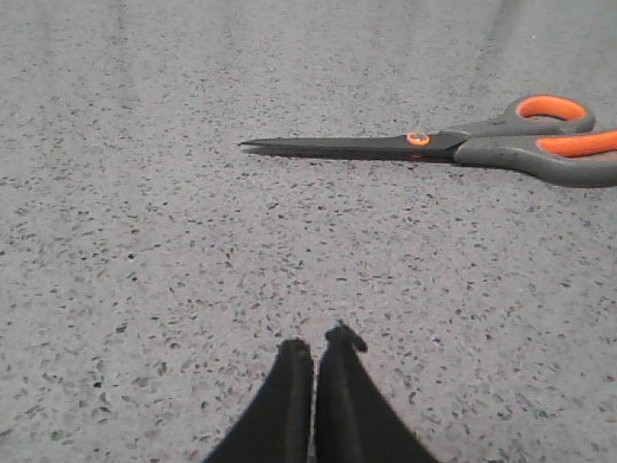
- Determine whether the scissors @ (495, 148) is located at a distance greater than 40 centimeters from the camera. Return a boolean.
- false
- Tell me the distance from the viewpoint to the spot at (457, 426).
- around 15.6 centimeters
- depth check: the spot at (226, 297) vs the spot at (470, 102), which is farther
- the spot at (470, 102)
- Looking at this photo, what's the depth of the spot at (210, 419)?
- around 15.1 centimeters
